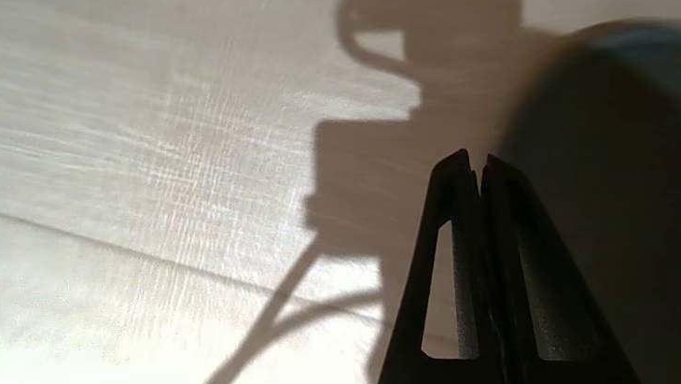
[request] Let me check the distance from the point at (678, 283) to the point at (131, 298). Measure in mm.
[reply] 230 millimetres.
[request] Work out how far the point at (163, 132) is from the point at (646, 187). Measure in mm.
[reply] 199 millimetres.
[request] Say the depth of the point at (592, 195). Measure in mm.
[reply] 236 millimetres.
